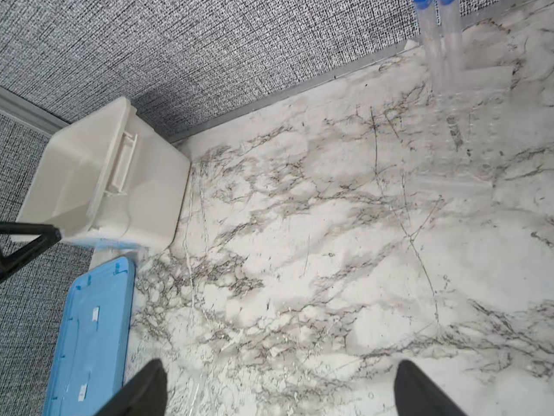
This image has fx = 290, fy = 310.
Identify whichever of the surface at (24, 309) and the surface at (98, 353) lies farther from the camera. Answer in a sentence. The surface at (24, 309) is further.
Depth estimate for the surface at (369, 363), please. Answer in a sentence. Its depth is about 31.9 cm.
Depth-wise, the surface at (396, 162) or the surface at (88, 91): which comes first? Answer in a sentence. The nearer one is the surface at (396, 162).
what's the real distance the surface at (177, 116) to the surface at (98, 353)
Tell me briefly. Estimated: 50.4 cm.
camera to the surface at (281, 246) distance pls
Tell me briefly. Looks like 43.5 cm.
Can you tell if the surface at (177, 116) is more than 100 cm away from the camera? Nope
